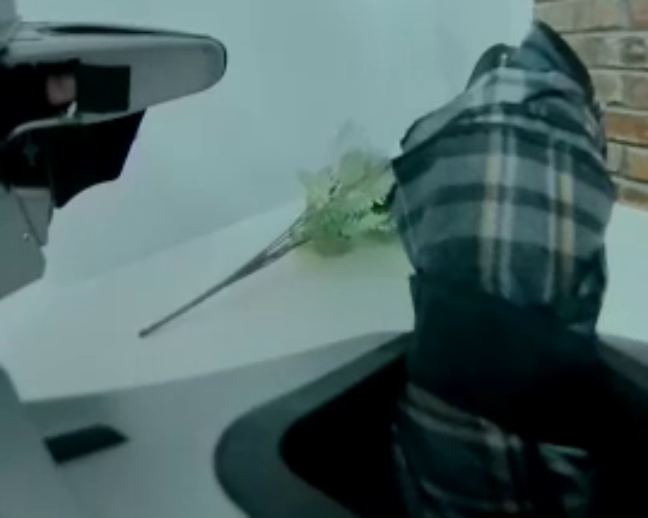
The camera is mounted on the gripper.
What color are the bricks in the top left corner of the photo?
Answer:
The bricks are in the top right corner, not the top left, and they are brownish orange.
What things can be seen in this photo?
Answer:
A leafy green sprig on a white surface, a plaid fabric item with a black band, a dark rounded opening, part of a brick wall and grey and black machine parts.
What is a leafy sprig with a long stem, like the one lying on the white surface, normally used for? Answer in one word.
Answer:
Decoration
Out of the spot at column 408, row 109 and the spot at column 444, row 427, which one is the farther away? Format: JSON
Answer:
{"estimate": "spot at column 408, row 109"}
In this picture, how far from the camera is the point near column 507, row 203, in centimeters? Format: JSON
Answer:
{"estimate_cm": 7.4}
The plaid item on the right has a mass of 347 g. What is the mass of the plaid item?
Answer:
347 g
